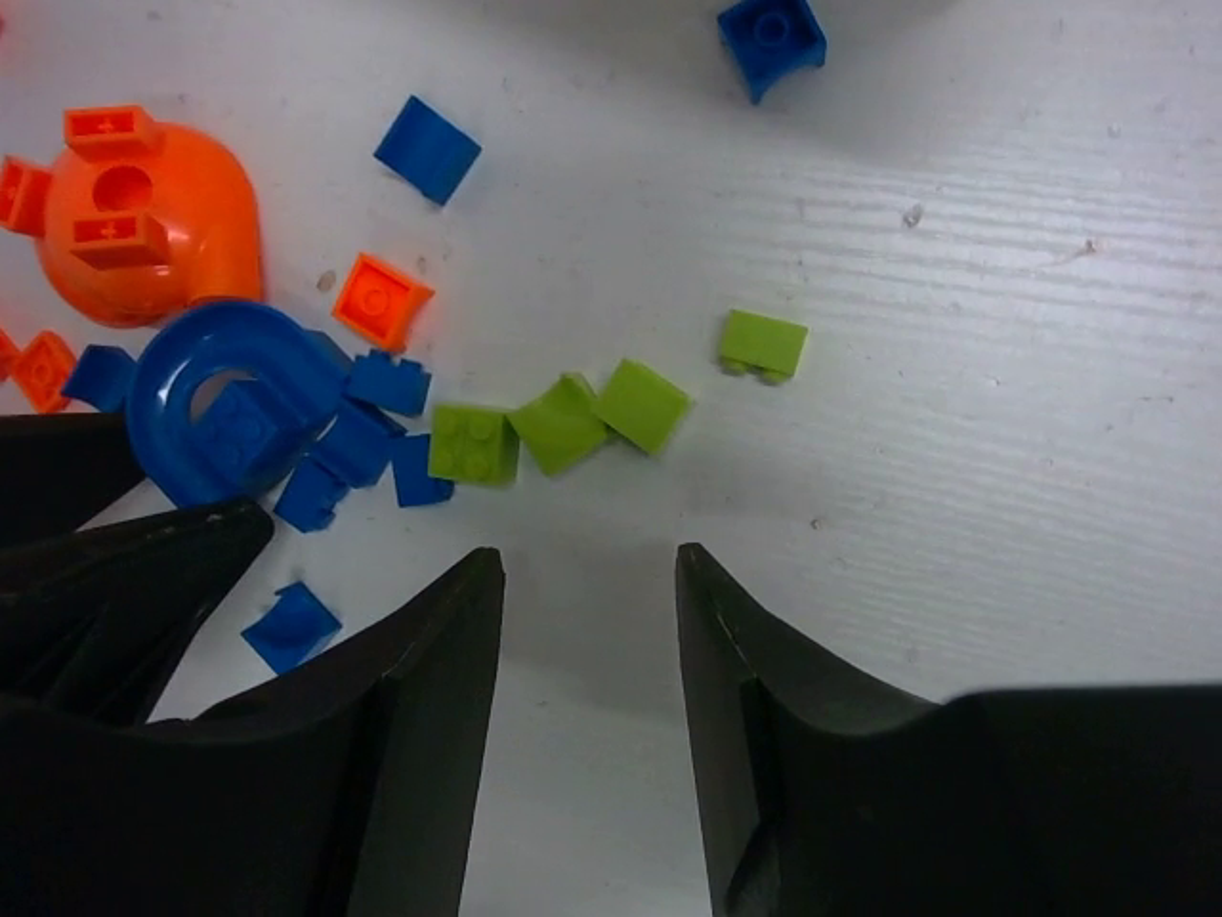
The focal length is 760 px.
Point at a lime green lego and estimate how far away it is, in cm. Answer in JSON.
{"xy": [638, 405], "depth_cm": 14.8}
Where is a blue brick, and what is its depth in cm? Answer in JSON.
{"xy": [422, 148], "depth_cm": 16.1}
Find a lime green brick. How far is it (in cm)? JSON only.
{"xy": [472, 449], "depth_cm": 16.2}
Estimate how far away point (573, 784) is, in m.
0.17
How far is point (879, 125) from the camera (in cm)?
14.8
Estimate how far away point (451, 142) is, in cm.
16.0
